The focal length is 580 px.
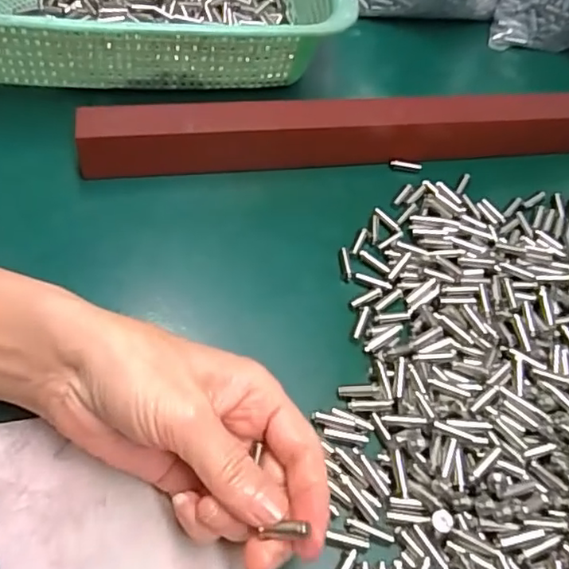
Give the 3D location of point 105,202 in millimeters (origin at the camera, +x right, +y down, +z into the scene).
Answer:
(-110, -53, 347)

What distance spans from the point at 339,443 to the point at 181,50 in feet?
0.83

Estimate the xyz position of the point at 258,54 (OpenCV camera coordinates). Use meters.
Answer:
(-0.018, -0.160, 0.376)

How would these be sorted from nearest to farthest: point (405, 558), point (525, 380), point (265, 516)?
1. point (265, 516)
2. point (405, 558)
3. point (525, 380)

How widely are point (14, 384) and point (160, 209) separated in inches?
5.49

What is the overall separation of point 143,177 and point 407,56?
291 mm

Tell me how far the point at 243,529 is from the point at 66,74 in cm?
29.5

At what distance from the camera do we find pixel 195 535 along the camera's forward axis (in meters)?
0.24

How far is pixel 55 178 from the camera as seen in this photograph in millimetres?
351

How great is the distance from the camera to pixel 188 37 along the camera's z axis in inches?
13.51

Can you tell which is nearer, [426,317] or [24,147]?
[426,317]

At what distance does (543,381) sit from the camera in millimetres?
311

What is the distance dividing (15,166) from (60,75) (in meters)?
0.07

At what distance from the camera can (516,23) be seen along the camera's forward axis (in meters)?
0.49

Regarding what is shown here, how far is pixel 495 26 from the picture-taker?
19.51 inches

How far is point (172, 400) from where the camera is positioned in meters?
0.22

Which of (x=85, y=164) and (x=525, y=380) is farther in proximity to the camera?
(x=85, y=164)

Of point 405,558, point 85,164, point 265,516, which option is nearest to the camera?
point 265,516

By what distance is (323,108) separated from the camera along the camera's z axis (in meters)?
0.36

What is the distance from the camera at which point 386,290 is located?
337 millimetres

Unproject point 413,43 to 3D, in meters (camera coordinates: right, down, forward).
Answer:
(0.119, -0.225, 0.507)

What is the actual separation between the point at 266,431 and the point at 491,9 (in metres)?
0.45

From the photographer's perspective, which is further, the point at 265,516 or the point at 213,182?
the point at 213,182
